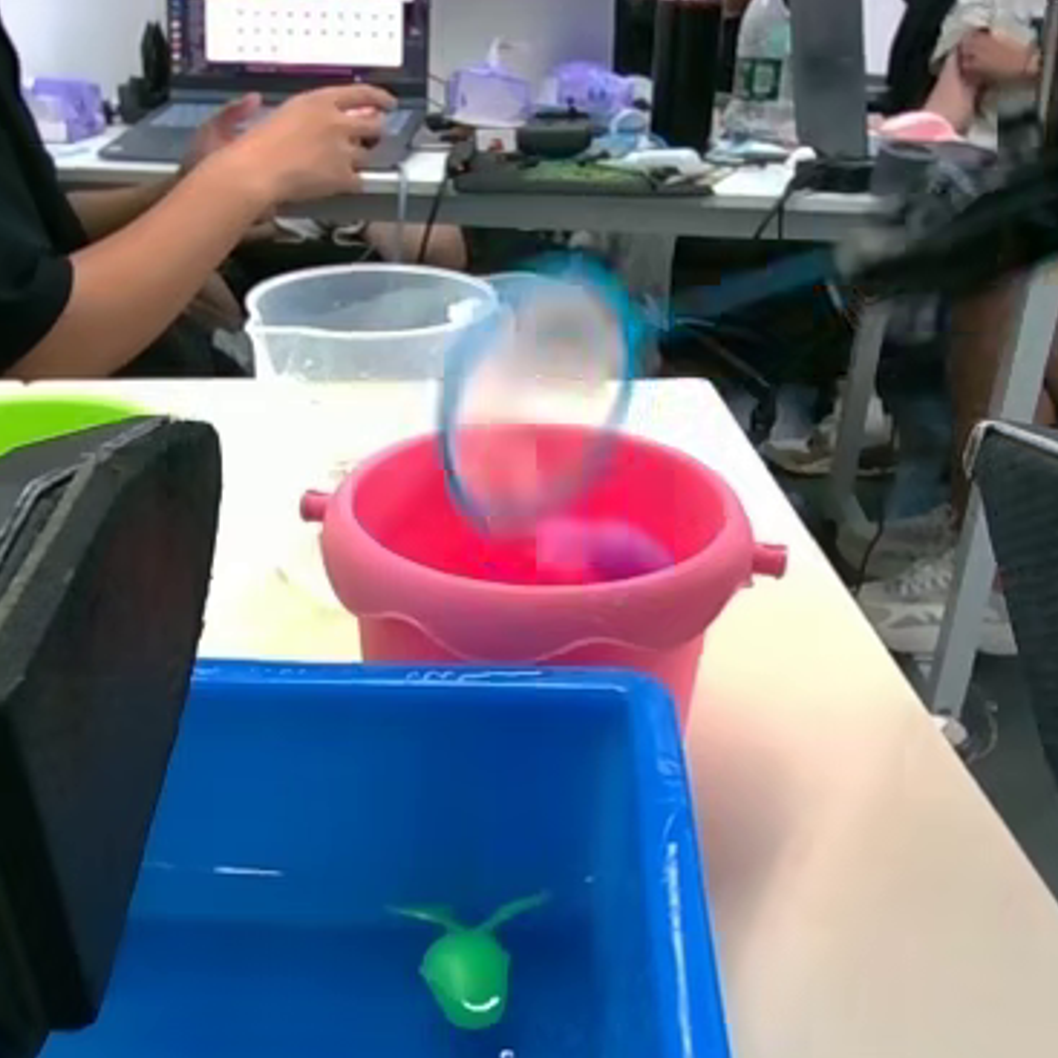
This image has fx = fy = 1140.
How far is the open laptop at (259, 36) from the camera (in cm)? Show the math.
Physical size ~ 33.8 cm
Edge pixels: (168, 34), (428, 41)
Apparent size = sqrt((428 - 168)**2 + (41 - 34)**2) = 260 px
Distance from the camera = focal length * physical size / apparent size = 1140 * 33.8 / 260 = 148.2 cm
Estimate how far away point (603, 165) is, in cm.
128.2
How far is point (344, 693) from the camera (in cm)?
25.4
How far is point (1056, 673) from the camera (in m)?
0.086
